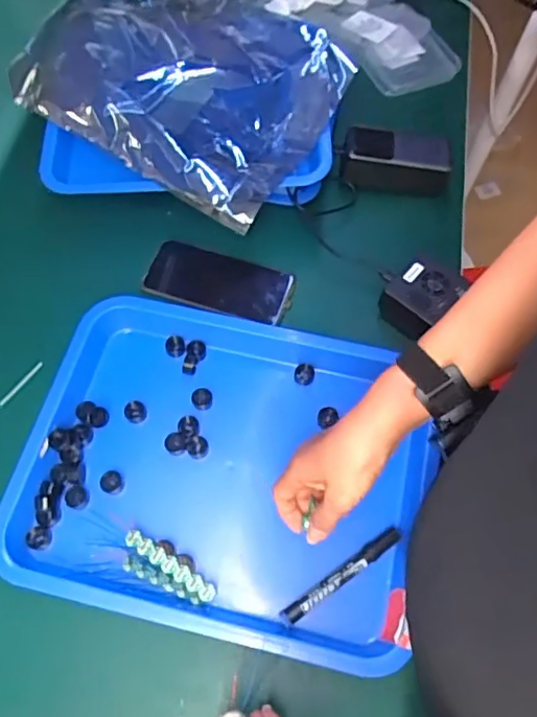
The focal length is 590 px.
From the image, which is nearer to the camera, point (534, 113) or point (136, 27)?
point (136, 27)

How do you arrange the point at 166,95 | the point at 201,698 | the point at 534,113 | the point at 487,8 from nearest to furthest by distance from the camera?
the point at 201,698 → the point at 166,95 → the point at 487,8 → the point at 534,113

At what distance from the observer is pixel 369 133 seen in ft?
2.316

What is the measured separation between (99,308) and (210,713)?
15.45 inches

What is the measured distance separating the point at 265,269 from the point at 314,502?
0.949ft

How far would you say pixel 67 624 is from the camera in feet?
1.765

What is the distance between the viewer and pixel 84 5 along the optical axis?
649mm

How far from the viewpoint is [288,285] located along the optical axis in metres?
0.669

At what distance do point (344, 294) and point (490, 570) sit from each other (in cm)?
41.6

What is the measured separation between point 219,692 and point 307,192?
1.711 feet

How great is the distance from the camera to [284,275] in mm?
678

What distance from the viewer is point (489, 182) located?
1602 mm

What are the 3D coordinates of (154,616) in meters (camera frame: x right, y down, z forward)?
(-0.096, 0.217, 0.490)

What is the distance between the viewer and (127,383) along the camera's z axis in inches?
24.12

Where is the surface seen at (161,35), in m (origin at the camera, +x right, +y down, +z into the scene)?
(-0.129, -0.390, 0.709)

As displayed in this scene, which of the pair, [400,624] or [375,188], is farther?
[375,188]

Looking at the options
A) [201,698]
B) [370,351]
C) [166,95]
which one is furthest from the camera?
[166,95]

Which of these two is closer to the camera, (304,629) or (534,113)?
(304,629)

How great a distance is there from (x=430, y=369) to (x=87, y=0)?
0.553 m

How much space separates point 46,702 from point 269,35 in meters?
0.717

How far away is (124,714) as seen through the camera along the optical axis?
48.8 cm

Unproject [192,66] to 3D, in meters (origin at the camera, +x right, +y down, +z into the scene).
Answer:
(-0.084, -0.325, 0.654)

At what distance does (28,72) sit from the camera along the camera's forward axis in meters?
0.660
